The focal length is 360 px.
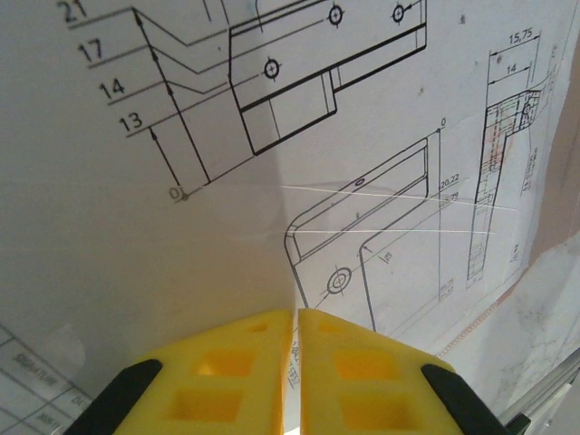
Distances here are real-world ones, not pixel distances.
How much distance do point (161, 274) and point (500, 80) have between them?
4.12 inches

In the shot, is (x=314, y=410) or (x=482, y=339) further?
(x=482, y=339)

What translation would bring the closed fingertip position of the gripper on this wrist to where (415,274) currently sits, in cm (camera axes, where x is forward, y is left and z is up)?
(2.2, -4.1, 1.0)

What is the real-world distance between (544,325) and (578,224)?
3.96 inches

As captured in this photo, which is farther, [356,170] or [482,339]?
[482,339]

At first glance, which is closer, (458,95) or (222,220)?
(222,220)

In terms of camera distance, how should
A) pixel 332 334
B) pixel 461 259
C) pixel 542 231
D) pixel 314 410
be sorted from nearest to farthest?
pixel 314 410 < pixel 332 334 < pixel 461 259 < pixel 542 231

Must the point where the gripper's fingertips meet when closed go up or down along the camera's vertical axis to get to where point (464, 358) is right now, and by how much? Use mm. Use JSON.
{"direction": "down", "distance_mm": 45}

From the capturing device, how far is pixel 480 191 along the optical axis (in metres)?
0.119

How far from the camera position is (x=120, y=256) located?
62 millimetres

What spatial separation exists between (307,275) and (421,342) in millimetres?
84

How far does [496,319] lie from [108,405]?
0.196m

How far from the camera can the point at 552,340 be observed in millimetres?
305

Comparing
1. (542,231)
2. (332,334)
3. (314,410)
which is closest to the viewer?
(314,410)

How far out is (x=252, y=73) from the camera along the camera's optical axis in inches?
2.38

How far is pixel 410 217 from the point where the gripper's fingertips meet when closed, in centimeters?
4.6

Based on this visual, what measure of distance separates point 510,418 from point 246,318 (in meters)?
0.400

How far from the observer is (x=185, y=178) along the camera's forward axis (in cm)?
6.2

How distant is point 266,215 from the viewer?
0.242 feet

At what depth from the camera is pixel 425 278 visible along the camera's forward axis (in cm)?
12.2

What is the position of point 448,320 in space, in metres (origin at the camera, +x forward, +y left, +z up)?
(0.150, -0.068, -0.044)

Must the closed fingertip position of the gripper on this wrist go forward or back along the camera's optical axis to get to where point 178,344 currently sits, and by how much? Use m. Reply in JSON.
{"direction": "back", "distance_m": 0.024}

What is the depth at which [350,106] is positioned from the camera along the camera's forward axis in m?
0.073

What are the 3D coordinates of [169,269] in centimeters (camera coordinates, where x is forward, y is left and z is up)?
(6.7, 2.3, -1.0)

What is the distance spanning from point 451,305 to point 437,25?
109 mm

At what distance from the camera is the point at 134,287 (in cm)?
6.5

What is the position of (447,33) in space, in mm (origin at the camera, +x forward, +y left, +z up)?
(81, -36, 42)
